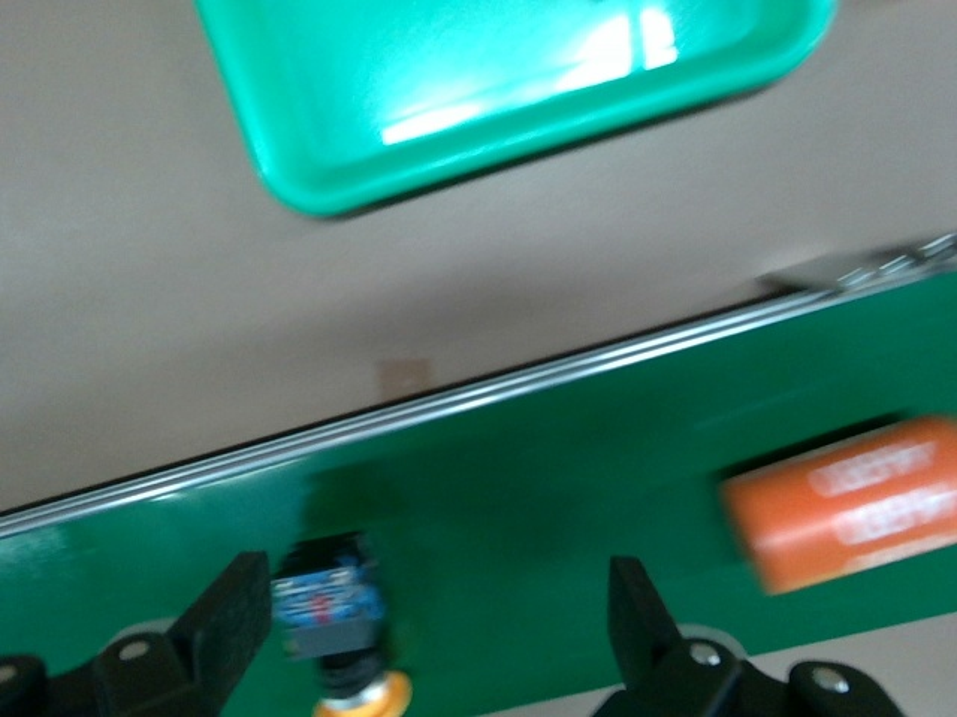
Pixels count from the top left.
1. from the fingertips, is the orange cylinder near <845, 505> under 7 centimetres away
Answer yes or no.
no
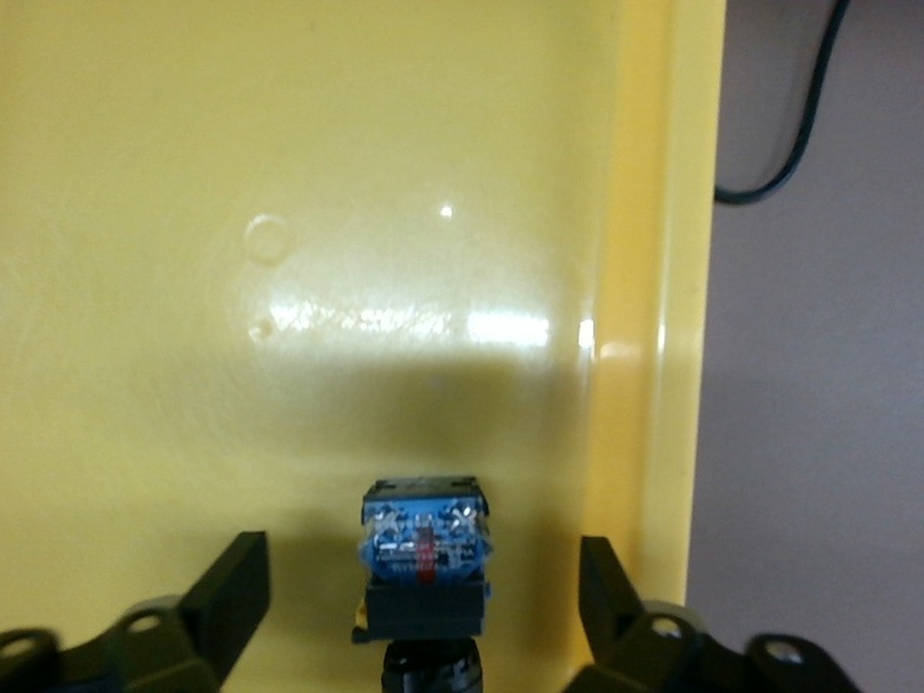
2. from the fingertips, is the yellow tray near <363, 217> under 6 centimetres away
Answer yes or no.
no
